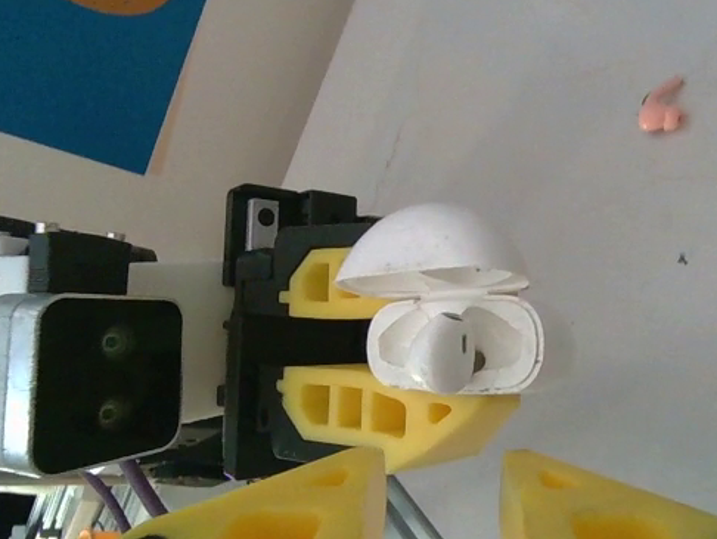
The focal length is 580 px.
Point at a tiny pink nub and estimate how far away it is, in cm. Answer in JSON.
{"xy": [660, 105], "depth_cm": 30.1}
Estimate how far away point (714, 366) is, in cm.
26.1
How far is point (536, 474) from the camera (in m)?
0.08
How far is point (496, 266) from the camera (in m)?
0.11
